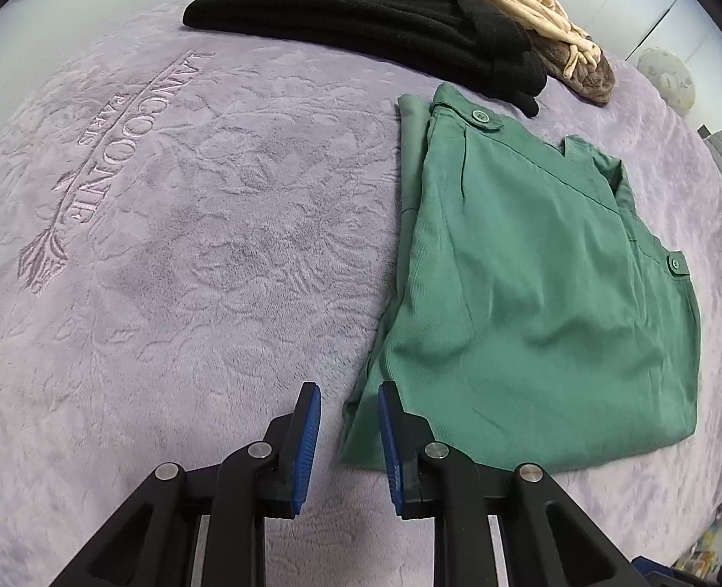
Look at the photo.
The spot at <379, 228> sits 17.9 centimetres from the camera.
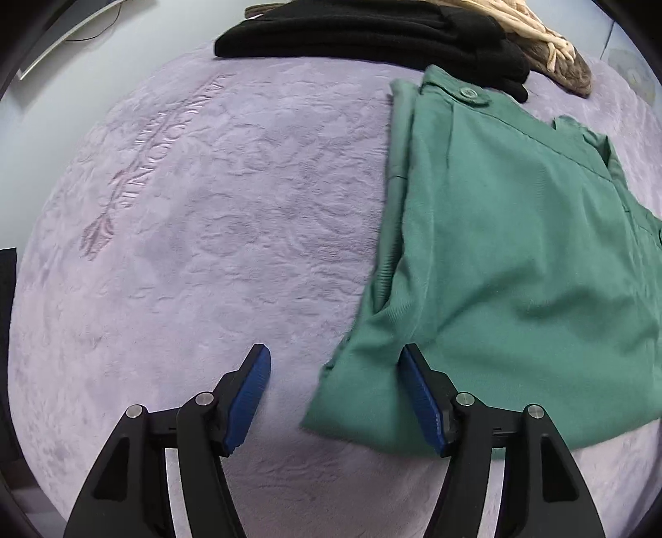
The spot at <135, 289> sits 13.3 centimetres from the camera.
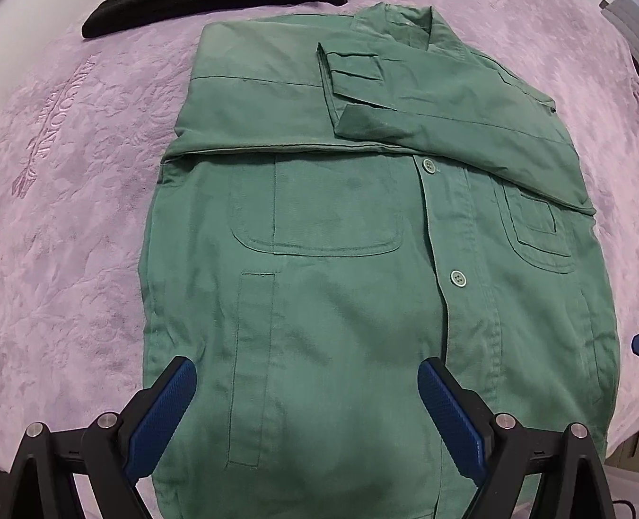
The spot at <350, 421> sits 16.9 centimetres from the camera.
